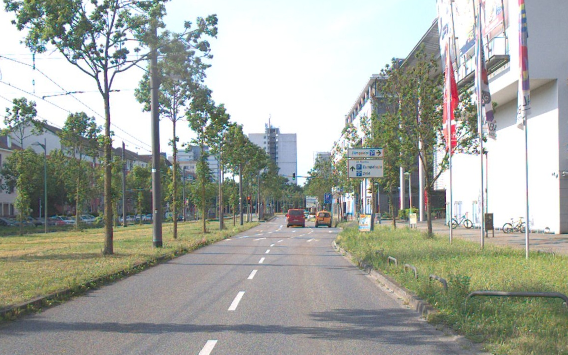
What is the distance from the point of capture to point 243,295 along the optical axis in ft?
49.5

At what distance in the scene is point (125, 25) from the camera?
2569 centimetres

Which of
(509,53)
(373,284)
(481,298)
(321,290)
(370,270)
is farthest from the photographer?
(509,53)

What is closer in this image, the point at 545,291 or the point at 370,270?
the point at 545,291

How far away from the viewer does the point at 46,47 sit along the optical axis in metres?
23.1

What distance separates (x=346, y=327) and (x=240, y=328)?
1.48 m

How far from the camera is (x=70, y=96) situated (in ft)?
99.1

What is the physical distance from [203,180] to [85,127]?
703 inches

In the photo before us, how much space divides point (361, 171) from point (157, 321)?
1315 inches

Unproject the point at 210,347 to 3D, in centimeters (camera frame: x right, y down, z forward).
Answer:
(-84, 185, 907)

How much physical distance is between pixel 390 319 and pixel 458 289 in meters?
2.00

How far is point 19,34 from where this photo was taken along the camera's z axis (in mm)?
22399

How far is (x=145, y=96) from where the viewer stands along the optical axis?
121 feet

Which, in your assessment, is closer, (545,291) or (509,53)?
(545,291)

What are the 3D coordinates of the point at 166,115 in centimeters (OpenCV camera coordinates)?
(-536, -270, 3680)

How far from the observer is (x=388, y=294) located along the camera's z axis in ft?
50.6

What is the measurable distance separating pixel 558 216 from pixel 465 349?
1493 inches

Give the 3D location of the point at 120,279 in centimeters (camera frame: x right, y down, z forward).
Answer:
(-372, 221, 1828)

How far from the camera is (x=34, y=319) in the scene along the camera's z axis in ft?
38.0

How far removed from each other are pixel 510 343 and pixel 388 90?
27.4 m

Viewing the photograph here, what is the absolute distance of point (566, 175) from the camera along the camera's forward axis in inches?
1742

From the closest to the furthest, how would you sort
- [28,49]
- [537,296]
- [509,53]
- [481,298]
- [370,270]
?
[537,296]
[481,298]
[370,270]
[28,49]
[509,53]

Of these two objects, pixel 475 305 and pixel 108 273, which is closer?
pixel 475 305
